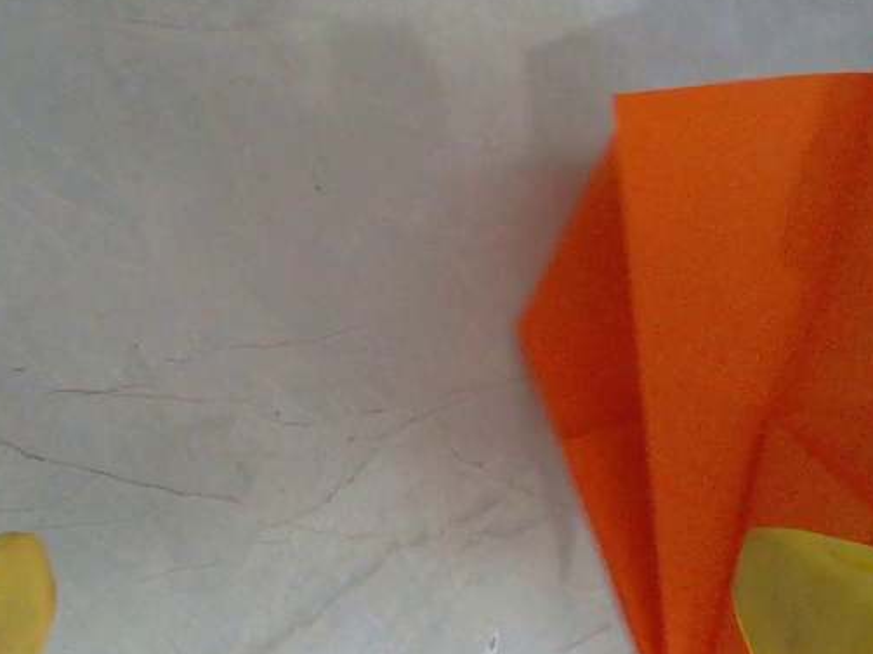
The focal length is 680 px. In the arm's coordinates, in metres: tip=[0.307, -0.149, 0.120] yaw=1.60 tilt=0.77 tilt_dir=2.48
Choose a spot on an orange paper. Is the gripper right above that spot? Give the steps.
Orange paper: pixel (721, 287)
Where the gripper would land: (185, 483)
Offset right in the image ≈ 0.128 m
Offset up in the image ≈ 0.052 m
Image right, in the arm's axes = (cos(yaw), sin(yaw)) = (cos(1.60), sin(1.60)) = (-0.029, 1.000)
Image up, in the arm's axes = (-sin(yaw), cos(yaw)) = (-1.000, -0.029)
Move = offset right * image right + offset up * image up = 0.128 * (-0.029, 1.000) + 0.052 * (-1.000, -0.029) = (-0.056, 0.126) m
New position = tip + move = (0.307, -0.149) + (-0.056, 0.126) = (0.251, -0.023) m
Distance to move = sqrt((-0.056)^2 + 0.126^2) = 0.138 m
Lined up (within 0.02 m)? 0.138 >= 0.02, so no
